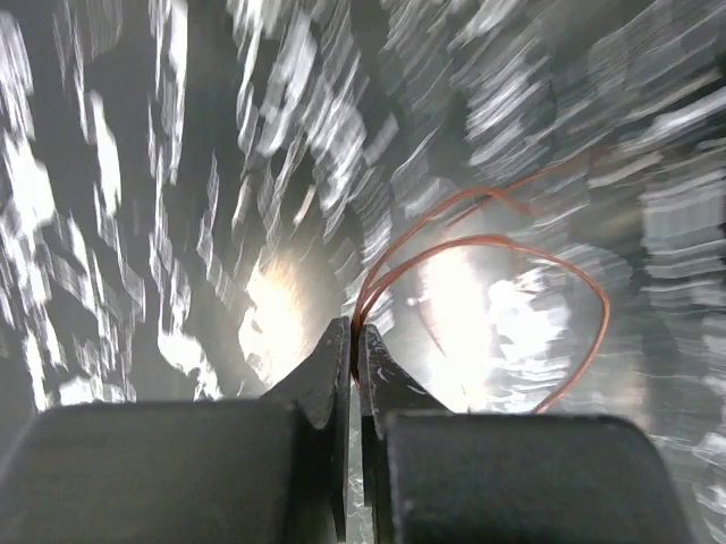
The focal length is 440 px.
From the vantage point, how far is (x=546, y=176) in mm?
251

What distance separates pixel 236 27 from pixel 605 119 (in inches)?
8.45

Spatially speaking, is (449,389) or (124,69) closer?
(449,389)

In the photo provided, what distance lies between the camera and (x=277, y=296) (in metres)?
0.27

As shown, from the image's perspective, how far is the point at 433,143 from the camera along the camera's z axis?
25.2cm

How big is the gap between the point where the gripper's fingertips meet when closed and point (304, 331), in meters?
0.13

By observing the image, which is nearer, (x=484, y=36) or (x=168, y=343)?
(x=484, y=36)

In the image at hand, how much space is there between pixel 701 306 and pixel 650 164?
8.8cm

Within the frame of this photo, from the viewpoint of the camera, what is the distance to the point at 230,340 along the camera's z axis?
0.898 feet

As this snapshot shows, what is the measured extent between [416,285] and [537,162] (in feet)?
0.32

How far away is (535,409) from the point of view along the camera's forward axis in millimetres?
269

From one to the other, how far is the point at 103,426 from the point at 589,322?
0.27 metres

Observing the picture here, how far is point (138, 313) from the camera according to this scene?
275 mm

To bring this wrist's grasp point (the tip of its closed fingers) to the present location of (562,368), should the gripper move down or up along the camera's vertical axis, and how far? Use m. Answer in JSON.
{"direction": "down", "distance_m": 0.037}

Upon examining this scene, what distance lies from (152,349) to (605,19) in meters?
0.33

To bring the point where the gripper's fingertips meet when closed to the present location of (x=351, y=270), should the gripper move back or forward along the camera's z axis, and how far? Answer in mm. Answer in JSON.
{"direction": "forward", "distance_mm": 115}

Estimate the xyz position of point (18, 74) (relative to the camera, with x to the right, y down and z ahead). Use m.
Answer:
(-0.205, -0.120, 0.260)

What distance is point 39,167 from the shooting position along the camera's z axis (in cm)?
26.6

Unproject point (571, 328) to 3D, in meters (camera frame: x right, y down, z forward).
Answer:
(0.123, 0.031, 0.261)

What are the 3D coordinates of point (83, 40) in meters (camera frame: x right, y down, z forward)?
(-0.164, -0.138, 0.255)

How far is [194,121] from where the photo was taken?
0.846 feet

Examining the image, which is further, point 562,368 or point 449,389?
point 562,368

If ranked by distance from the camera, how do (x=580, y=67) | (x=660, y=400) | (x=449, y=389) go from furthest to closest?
(x=660, y=400) > (x=580, y=67) > (x=449, y=389)

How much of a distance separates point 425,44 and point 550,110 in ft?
0.26

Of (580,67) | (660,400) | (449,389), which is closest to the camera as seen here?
(449,389)

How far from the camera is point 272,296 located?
0.27 metres

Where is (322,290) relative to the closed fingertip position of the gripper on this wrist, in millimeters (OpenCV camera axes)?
(-23, -11, 117)
